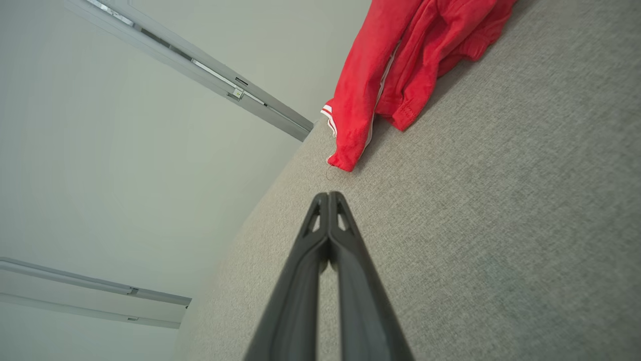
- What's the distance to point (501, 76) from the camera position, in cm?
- ~16.9 cm.
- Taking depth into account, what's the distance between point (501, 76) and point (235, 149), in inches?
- ~27.5 in.
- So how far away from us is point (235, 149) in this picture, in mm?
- ~750 mm.
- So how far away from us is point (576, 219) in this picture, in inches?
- ~4.5 in.
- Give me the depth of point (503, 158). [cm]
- ~14.8 cm.
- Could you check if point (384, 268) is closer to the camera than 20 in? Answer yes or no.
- Yes.
